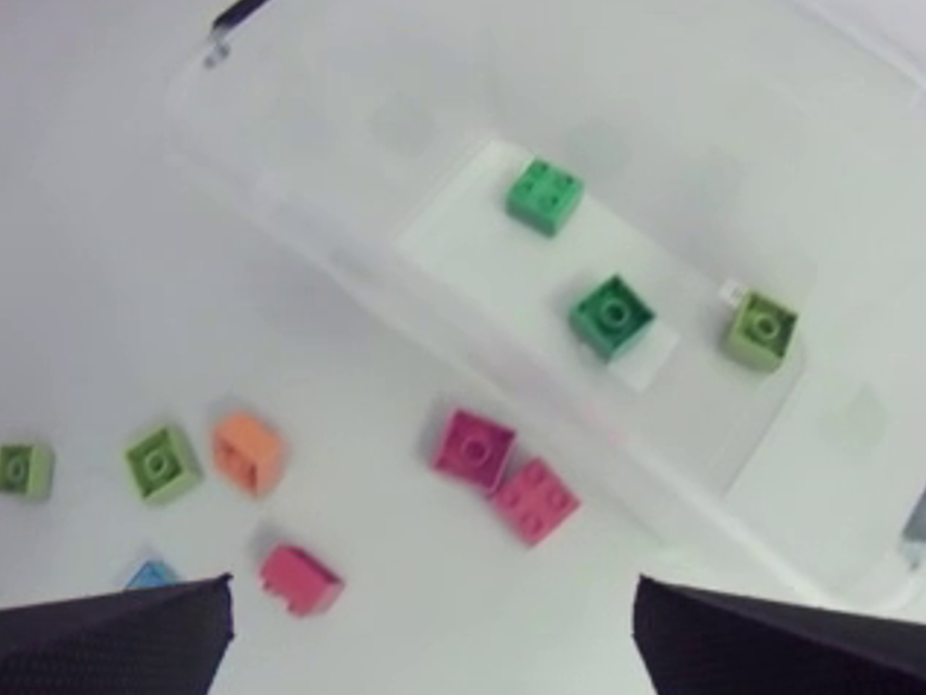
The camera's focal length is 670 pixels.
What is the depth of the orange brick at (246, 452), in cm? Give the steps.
Physical size ≈ 4.1 cm
Edges: (218, 424), (276, 481)
Size in pixels = √((276 - 218)² + (481 - 424)²) = 81 px
Depth = focal length · physical size / size in pixels = 670 · 4.1 / 81 = 33.9 cm
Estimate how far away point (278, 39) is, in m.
0.224
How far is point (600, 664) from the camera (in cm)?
30.4
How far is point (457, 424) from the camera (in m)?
0.318
